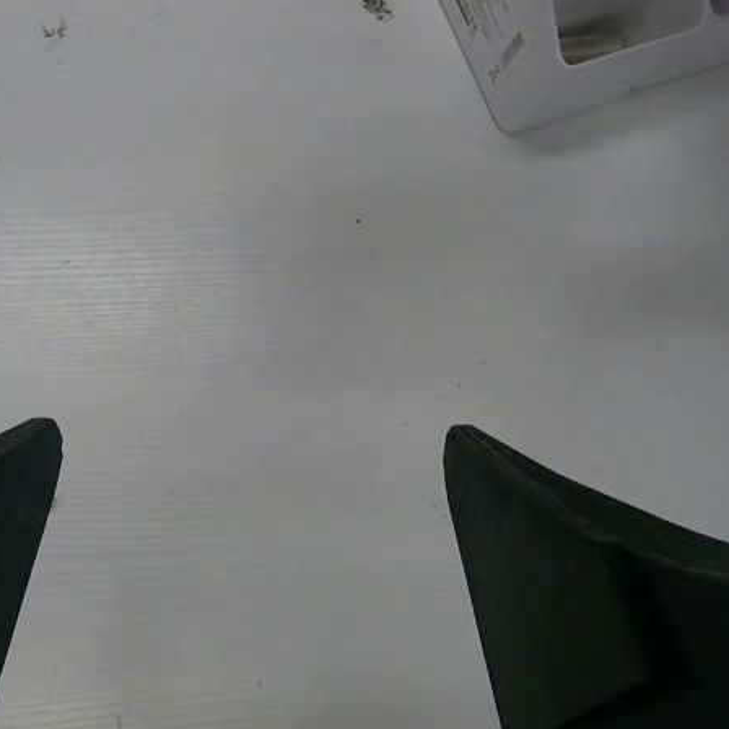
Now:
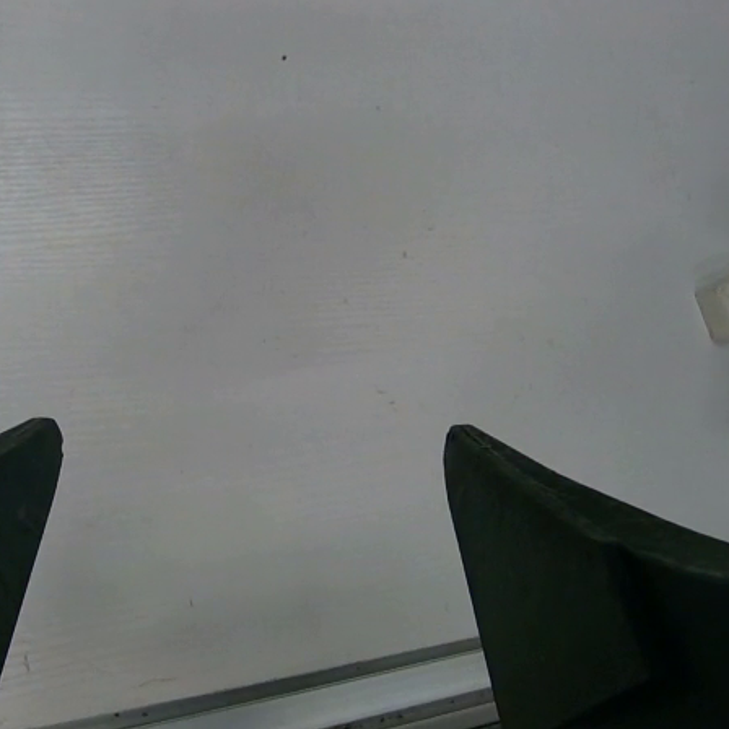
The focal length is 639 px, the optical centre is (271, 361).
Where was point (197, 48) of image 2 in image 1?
[287, 216]
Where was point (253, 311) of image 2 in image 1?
[324, 431]
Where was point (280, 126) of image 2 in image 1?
[353, 277]
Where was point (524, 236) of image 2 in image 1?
[571, 371]
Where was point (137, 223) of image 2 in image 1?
[232, 356]
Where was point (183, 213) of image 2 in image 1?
[269, 349]
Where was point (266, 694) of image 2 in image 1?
out of view
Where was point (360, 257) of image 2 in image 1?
[419, 387]
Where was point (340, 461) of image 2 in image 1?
[397, 566]
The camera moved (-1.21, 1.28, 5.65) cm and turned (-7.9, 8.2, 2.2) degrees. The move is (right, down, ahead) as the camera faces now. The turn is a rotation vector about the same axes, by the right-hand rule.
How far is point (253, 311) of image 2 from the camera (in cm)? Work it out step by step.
Same point in image 1: (324, 431)
Lens distortion: small
Without the rotation = (324, 431) rotated by (7.9, -8.2, -2.2) degrees = (233, 342)
Shift in y = 342 - 311 = 31 px
Pixels from centre = 342 - 361 = -19 px
Depth = (focal length · move down - pixels from centre · move ahead) / shift = (639 · 1.28 - (-19) · 5.65) / 31 = (817.92 - (-107.35)) / 31 = 925.27 / 31 = 29.8 cm
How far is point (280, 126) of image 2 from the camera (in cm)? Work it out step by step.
Same point in image 1: (353, 277)
Lens distortion: small
Without the rotation = (353, 277) rotated by (7.9, -8.2, -2.2) degrees = (257, 185)
Shift in y = 185 - 126 = 59 px
Pixels from centre = 185 - 361 = -176 px
Depth = (focal length · move down - pixels from centre · move ahead) / shift = (639 · 1.28 - (-176) · 5.65) / 59 = (817.92 - (-994.4)) / 59 = 1812.32 / 59 = 30.7 cm
